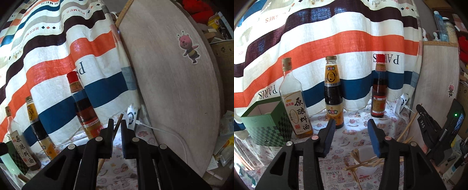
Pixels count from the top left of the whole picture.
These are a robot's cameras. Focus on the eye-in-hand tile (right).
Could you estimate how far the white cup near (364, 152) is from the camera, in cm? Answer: approximately 27.3 centimetres
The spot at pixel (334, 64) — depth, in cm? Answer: approximately 24.3 centimetres
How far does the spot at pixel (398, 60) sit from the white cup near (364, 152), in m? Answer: approximately 0.342 metres
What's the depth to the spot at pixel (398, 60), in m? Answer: approximately 0.262 metres
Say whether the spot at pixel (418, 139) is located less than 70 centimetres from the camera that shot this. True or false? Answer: true
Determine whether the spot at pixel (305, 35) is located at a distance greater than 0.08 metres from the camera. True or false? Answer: true
